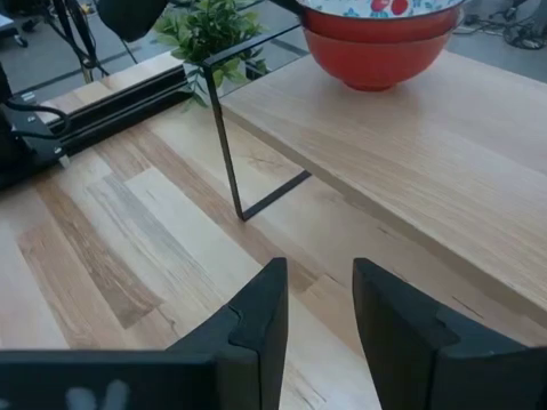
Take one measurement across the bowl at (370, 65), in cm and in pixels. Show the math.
True size: about 8.3 cm
Edges: (315, 59), (433, 60)
Size in pixels = sqrt((433 - 315)^2 + (60 - 59)^2) = 118 px
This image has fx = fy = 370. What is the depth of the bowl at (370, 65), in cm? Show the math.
Distance = focal length * true size / size in pixels = 370 * 8.3 / 118 = 26.0 cm
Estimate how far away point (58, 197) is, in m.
0.45
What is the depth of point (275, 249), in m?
0.38
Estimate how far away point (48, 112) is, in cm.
54.8
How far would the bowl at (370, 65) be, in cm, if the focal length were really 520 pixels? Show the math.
Distance = focal length * true size / size in pixels = 520 * 8.3 / 118 = 36.6 cm
